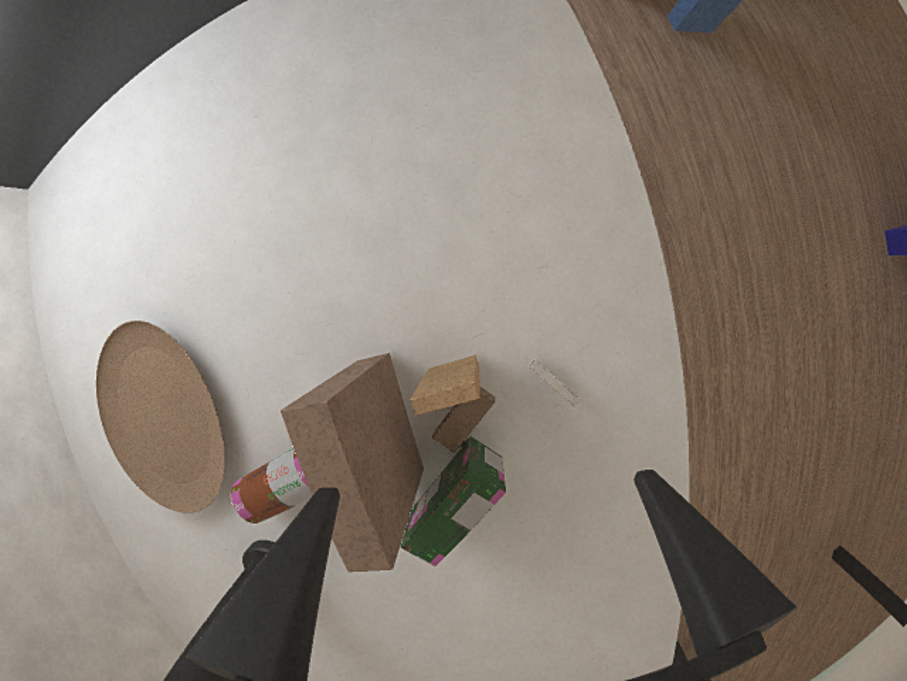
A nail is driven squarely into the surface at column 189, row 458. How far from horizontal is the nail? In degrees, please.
90°

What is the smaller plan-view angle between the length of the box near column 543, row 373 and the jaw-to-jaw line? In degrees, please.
42°

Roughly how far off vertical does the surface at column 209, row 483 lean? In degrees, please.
67°

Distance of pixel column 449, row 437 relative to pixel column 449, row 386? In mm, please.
101 mm

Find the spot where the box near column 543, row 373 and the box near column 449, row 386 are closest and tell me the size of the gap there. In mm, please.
43 mm

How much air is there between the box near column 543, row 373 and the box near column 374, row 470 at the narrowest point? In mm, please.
119 mm

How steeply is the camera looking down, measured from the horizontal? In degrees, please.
81°

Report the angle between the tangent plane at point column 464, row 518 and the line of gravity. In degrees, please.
90°

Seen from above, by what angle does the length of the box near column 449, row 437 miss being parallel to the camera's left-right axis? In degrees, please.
54°

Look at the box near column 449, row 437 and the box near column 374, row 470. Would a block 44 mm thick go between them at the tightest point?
No

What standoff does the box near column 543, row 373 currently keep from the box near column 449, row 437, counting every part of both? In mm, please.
42 mm

